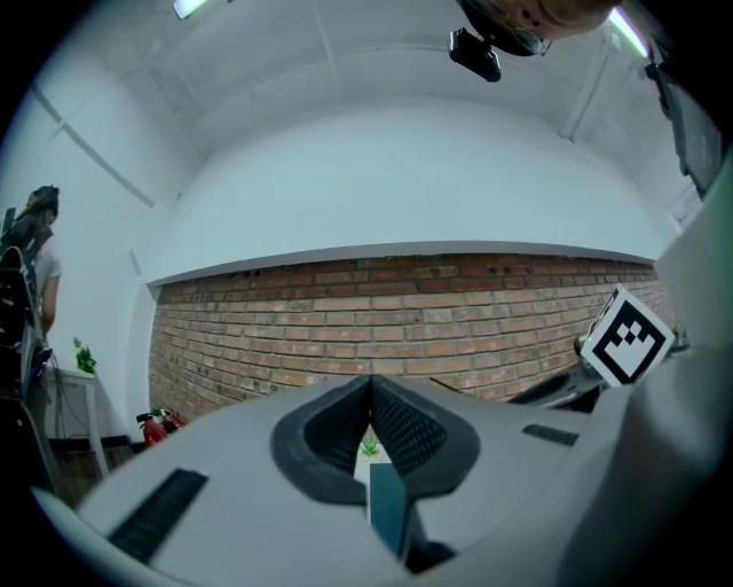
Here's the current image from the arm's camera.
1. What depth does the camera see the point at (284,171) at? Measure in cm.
It's roughly 78.1 cm from the lens.
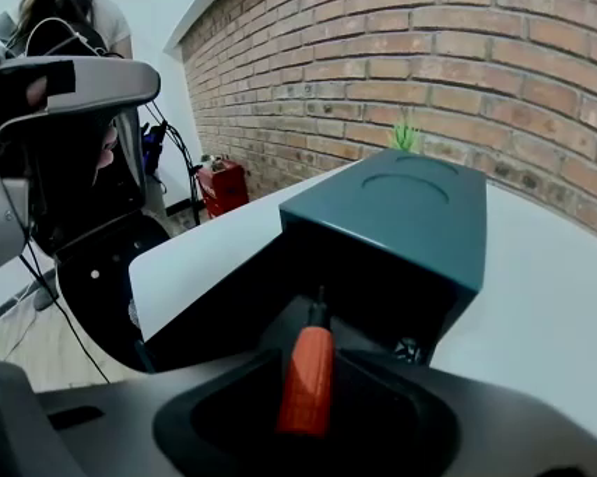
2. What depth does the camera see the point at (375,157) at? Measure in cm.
It's roughly 25.9 cm from the lens.
